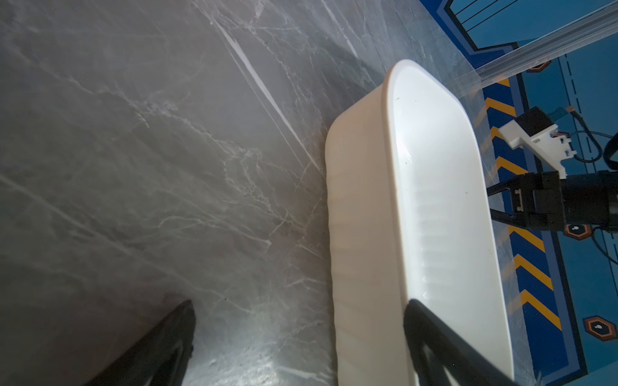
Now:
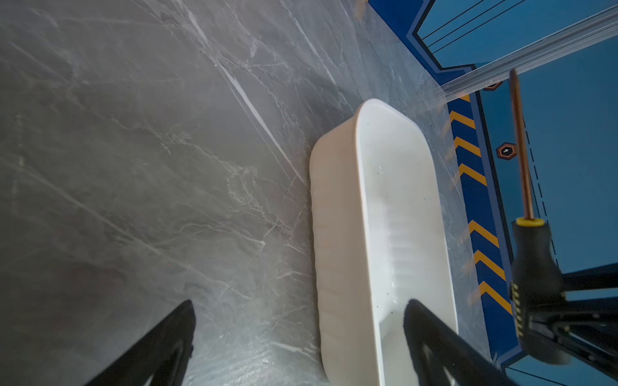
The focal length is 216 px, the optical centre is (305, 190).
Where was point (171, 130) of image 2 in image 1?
[151, 98]
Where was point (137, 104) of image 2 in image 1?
[106, 62]
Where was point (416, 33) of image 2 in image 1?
[449, 7]
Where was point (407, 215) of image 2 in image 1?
[444, 212]
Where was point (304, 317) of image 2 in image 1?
[320, 334]
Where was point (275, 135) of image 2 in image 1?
[285, 112]
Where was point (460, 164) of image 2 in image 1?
[497, 157]
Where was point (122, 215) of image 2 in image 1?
[80, 204]
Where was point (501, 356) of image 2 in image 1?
[547, 376]
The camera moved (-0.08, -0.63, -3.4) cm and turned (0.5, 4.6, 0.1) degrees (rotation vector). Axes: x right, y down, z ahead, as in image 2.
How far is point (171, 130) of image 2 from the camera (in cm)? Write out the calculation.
Same point in image 1: (151, 98)
Lens distortion: small
Without the rotation = (151, 98) rotated by (-0.5, -4.6, -0.1) degrees = (124, 95)
Disparity in x = 124 − 171 = -47 px
Pixels from centre = 124 − 305 = -181 px
Depth = (focal length × move right − pixels from centre × move ahead) ÷ disparity = (216 × (-0.08) − (-181) × (-3.4)) ÷ (-47) = (-17.28 − 615.4) ÷ (-47) = -632.68 ÷ (-47) = 13.5 cm
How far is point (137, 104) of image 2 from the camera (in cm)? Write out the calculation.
Same point in image 1: (106, 62)
Lens distortion: small, but non-square pixels can throw off triangulation
Estimated depth ≈ 12.4 cm
